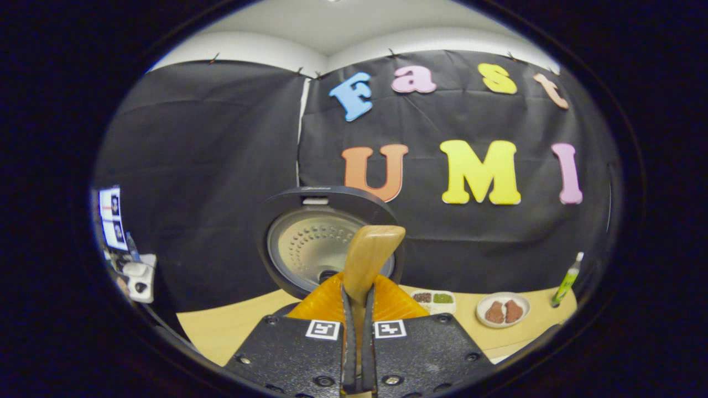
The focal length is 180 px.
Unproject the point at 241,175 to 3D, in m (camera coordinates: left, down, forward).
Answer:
(0.526, -0.144, 0.692)

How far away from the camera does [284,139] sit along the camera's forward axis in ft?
2.745

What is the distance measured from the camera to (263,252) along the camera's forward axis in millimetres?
202

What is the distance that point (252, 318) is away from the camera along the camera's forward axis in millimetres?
324

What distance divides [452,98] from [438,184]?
481 mm

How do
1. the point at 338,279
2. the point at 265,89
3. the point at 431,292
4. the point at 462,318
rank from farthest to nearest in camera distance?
the point at 265,89
the point at 431,292
the point at 462,318
the point at 338,279

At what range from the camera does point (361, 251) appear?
0.326 ft

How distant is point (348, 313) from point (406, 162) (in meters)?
0.721

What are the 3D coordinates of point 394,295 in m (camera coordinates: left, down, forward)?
(-0.025, 0.067, 0.097)

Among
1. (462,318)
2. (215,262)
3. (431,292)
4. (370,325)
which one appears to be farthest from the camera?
(215,262)

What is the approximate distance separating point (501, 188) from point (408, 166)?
422 mm

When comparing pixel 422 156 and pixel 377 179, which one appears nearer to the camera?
pixel 422 156

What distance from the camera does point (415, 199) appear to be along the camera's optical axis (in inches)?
27.22

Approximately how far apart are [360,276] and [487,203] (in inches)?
27.48

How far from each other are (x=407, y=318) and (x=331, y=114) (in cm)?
101.5

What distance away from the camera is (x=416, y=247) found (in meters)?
0.674

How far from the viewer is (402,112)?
2.334ft

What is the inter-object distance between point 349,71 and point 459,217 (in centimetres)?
109.3

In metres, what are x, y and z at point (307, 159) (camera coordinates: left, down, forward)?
(0.246, -0.258, 0.881)

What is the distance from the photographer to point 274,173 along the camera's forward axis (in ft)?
2.663

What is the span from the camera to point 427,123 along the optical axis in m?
0.670

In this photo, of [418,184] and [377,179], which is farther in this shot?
[377,179]
